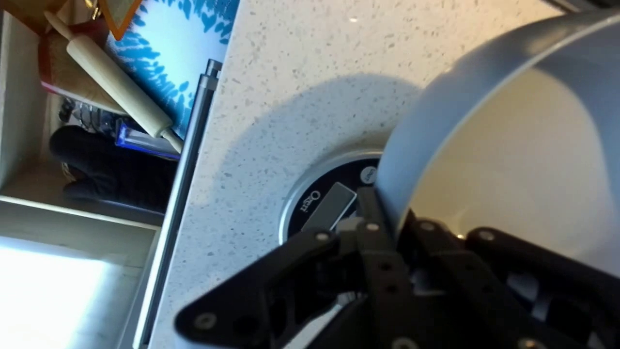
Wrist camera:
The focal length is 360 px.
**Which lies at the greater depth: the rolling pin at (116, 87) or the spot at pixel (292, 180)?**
rolling pin at (116, 87)

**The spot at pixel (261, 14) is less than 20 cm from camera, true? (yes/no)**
No.

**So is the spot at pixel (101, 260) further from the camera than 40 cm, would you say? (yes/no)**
Yes.

